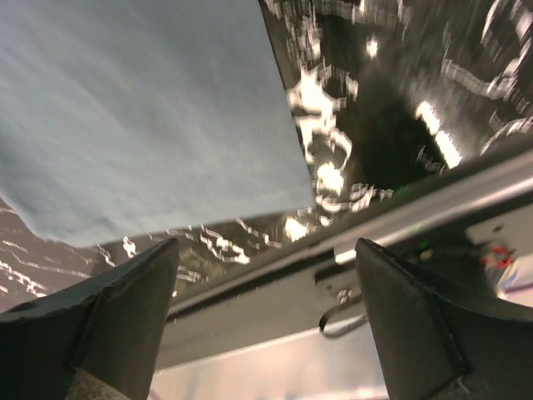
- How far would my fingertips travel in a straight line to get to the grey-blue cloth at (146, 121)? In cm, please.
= 9.5
